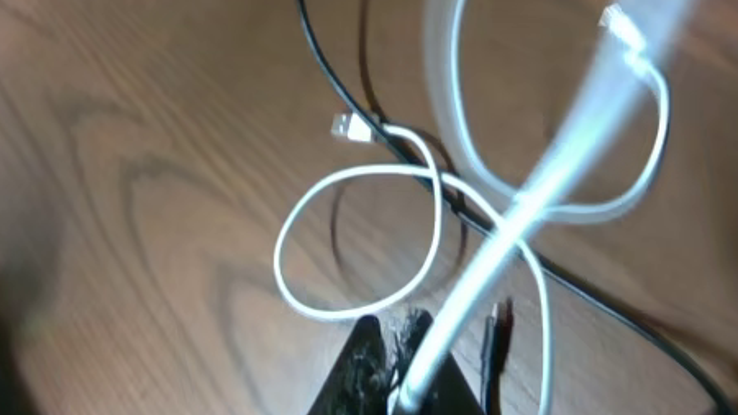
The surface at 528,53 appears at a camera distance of 247 mm.
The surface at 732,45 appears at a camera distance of 210 mm.
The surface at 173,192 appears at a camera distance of 334 mm.
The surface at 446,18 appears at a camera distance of 270 mm.
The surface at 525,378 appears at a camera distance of 225 mm.
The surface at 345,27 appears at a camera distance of 298 mm.
